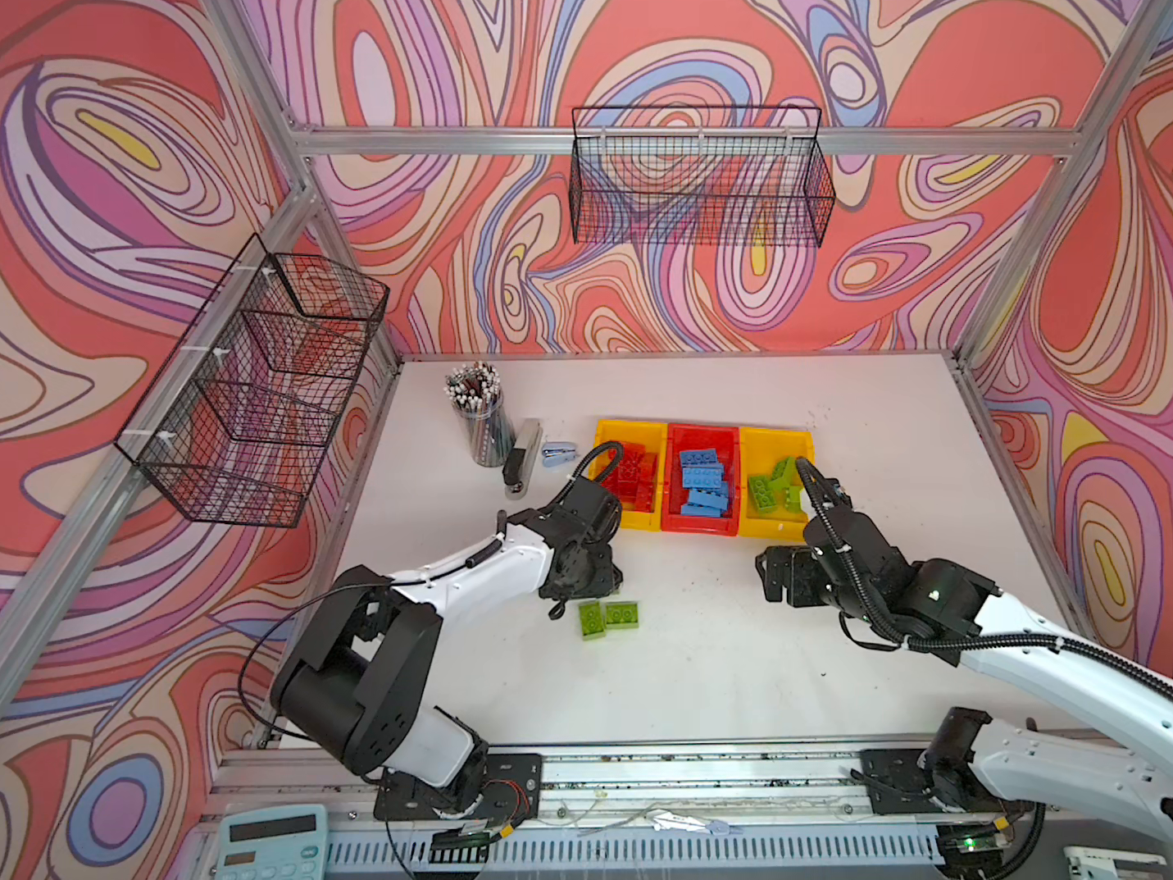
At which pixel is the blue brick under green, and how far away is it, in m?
(711, 481), 0.998 m
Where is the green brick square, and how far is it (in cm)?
(616, 614), 87.6 cm
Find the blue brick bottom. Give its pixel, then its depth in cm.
(706, 501), 97.7 cm
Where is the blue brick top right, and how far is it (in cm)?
(697, 465), 104.6 cm
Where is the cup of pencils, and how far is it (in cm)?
(475, 389), 95.1 cm
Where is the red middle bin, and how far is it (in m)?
(682, 437), 1.066 m
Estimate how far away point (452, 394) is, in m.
0.940
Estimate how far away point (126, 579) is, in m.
0.642
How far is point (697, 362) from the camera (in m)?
1.276
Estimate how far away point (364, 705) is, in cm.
43.7
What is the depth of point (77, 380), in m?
0.587
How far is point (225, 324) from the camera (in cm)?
74.3
